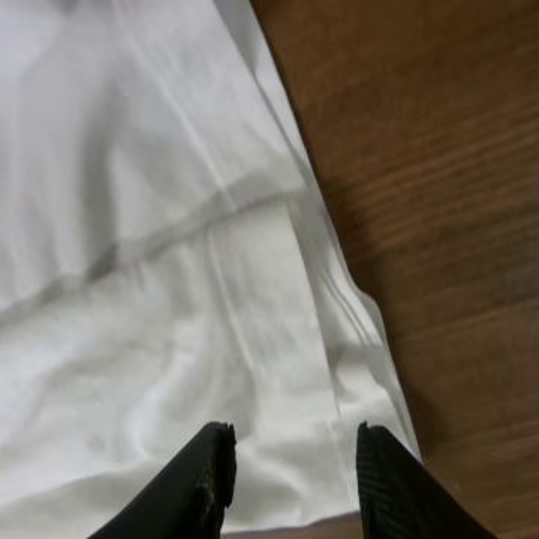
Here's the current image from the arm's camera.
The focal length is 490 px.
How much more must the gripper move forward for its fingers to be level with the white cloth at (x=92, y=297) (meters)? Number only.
0.081
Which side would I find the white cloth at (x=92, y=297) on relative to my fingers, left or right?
left
